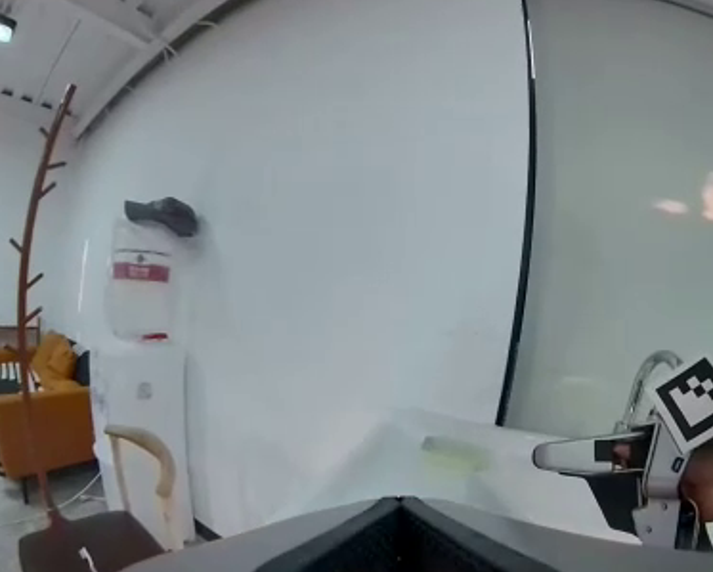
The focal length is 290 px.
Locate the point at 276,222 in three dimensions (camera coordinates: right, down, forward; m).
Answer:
(-0.248, -0.198, 0.907)

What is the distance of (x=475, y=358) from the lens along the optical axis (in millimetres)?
583

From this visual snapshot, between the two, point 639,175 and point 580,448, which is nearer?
point 580,448

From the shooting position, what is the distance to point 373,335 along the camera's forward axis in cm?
70.0

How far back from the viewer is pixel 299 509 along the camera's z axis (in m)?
0.28

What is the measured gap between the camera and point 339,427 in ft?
2.29

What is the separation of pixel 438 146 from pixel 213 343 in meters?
0.93

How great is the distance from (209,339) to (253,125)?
2.641 feet

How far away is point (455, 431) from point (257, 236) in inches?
32.00

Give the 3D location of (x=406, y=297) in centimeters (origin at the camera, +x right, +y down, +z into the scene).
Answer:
(11.7, 2.5, 68.0)

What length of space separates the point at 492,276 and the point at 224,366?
0.86 m

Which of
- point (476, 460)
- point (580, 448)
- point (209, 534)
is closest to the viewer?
point (580, 448)

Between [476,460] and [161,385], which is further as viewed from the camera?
[161,385]

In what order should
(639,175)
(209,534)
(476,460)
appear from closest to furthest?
(476,460) < (639,175) < (209,534)

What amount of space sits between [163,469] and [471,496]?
2.049ft

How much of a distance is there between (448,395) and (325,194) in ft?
2.08

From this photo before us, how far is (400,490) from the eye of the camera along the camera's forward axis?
0.35 meters

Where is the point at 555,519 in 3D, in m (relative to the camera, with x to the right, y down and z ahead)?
(0.361, 0.414, 0.339)

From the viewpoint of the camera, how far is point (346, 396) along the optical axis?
2.308 feet

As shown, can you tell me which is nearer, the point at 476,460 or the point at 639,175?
the point at 476,460

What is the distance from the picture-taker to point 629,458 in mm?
146

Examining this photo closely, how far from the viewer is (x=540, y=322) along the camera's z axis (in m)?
0.67

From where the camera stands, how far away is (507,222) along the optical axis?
0.60 metres
